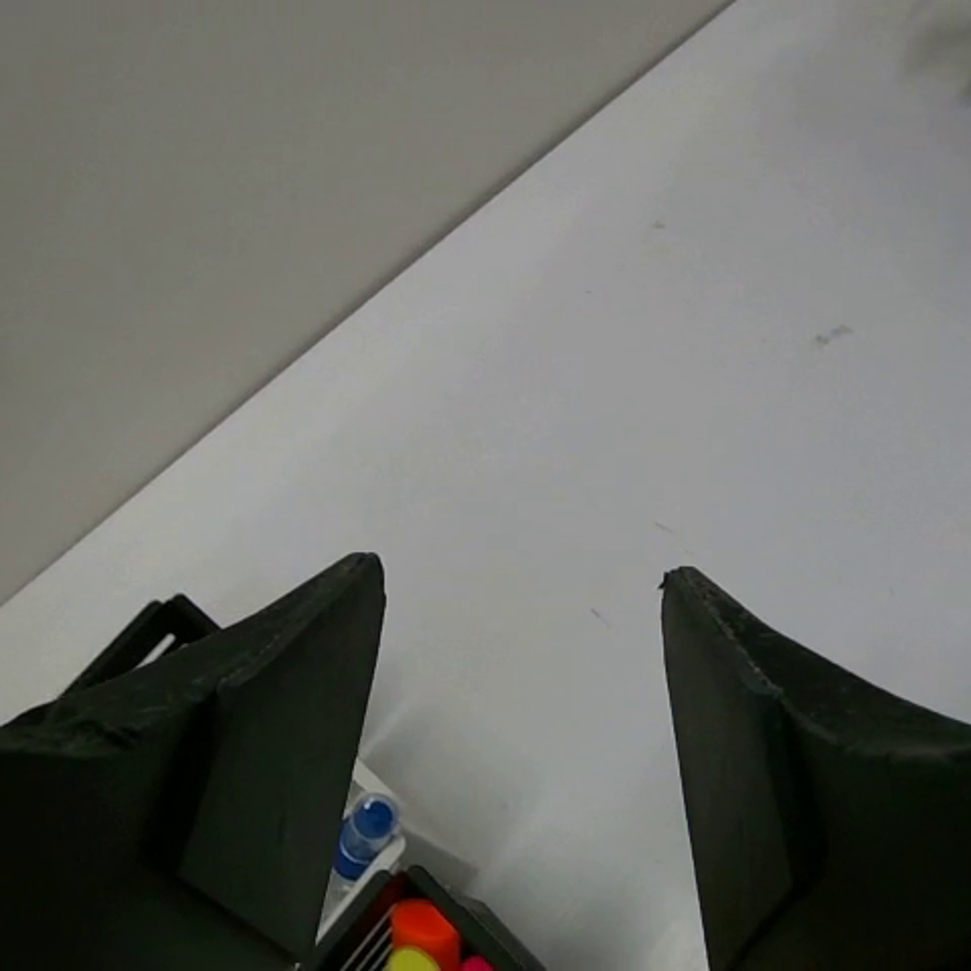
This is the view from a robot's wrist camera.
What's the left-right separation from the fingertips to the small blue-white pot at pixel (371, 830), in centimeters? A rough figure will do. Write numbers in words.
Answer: six centimetres to the left
